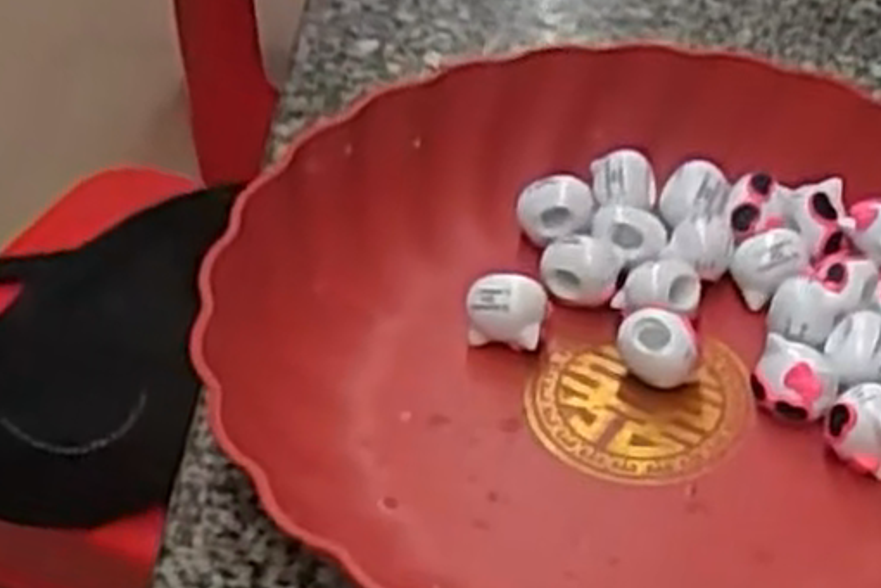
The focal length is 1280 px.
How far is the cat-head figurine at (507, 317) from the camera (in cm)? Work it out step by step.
Edges: (465, 309), (548, 309)
Actual size: about 2.6 cm
Size in the image = 548 - 465 = 83 px
Depth = focal length * actual size / size in the image = 1280 * 2.6 / 83 = 40.1 cm
